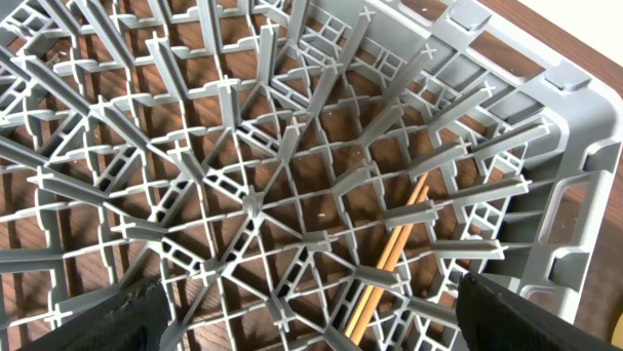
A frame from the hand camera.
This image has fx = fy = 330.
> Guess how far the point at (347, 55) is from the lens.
approximately 11.8 inches
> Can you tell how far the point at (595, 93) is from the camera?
approximately 10.5 inches
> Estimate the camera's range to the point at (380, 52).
approximately 13.2 inches
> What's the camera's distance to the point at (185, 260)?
approximately 10.5 inches
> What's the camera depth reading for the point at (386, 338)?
approximately 10.9 inches
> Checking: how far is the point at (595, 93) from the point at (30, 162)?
approximately 17.6 inches
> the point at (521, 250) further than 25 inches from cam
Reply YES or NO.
NO
